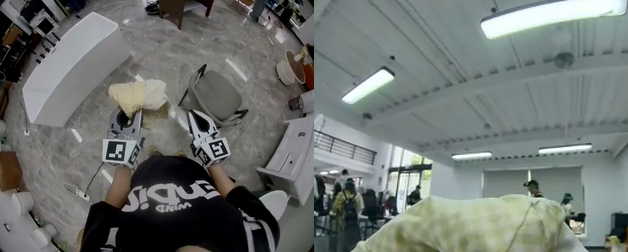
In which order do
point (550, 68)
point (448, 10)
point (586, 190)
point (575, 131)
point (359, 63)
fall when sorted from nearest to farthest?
point (448, 10) → point (550, 68) → point (359, 63) → point (575, 131) → point (586, 190)

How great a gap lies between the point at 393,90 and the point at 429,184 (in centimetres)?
301.1

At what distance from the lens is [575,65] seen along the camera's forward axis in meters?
1.858

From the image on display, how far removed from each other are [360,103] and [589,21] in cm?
376.3

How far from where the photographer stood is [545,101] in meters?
2.800

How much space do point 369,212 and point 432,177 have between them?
1916 mm

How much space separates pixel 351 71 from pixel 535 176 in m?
4.931

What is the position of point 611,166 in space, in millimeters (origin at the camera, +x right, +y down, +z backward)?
(3810, 913, -3792)

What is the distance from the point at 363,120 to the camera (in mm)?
3529

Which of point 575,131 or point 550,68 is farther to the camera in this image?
point 575,131

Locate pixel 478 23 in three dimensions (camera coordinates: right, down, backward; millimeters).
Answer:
(57, -1074, -1790)

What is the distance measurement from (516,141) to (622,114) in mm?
2288

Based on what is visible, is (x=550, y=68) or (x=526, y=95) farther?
(x=526, y=95)

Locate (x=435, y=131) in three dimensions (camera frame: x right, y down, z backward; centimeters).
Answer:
(-83.8, 11.0, -420.2)

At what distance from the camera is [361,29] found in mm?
1859

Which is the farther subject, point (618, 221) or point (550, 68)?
point (618, 221)

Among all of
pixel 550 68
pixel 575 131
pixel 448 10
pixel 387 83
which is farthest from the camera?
pixel 575 131

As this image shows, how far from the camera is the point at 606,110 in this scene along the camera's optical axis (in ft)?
8.773

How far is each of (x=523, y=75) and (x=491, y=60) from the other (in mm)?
444

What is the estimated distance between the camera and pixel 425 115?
3.586 meters

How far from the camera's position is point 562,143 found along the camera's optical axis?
4048 millimetres

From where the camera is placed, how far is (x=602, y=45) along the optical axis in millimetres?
1669

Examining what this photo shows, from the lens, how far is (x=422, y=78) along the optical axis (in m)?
2.611
